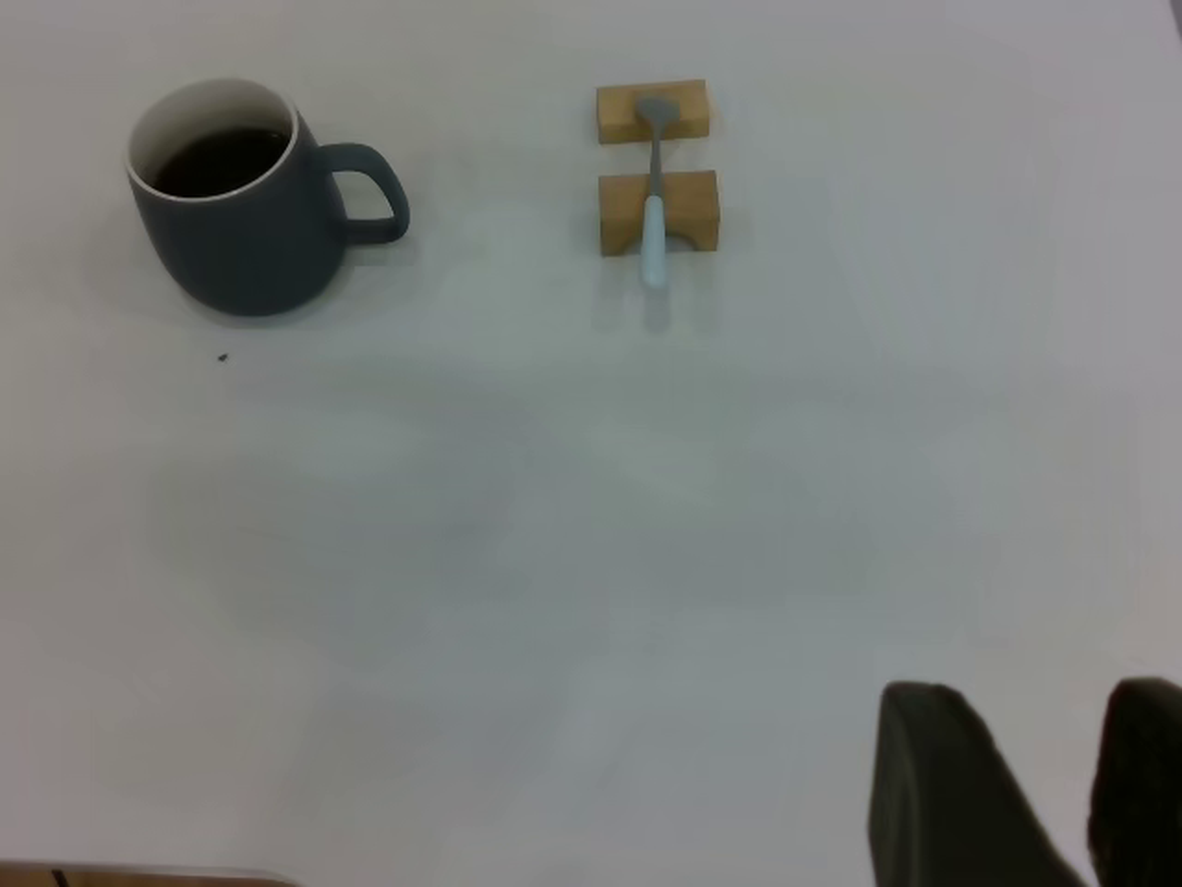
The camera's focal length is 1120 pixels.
depth to the grey cup seen at <239, 200>: 50.6 cm
depth to the blue spoon seen at <651, 193>: 56.9 cm
the grey cup seen at <239, 200> grip opening: 9.5 cm
Euclidean distance the grey cup seen at <239, 200> to the blue spoon seen at <651, 193>: 19.9 cm
